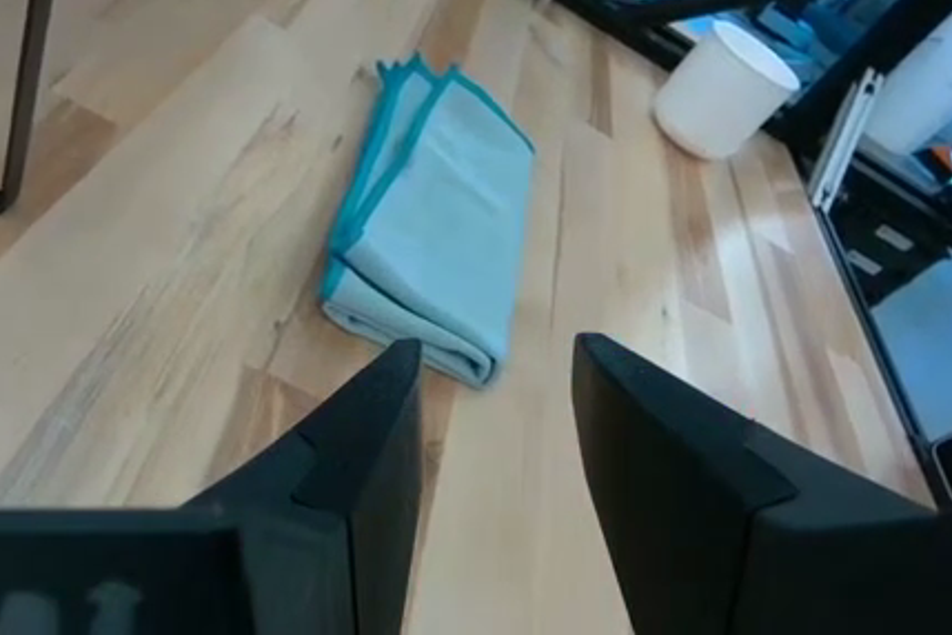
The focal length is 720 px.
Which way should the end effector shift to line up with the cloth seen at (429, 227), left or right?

Left, that's it.

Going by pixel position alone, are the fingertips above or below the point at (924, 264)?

The fingertips appear below the point at (924, 264) in the image.

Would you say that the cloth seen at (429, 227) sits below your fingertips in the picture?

No.

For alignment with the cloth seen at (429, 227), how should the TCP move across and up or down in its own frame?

Go 1.1 centimeters left and 5.7 centimeters down.

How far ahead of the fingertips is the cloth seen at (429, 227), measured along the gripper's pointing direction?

23.4 centimeters along the approach axis.

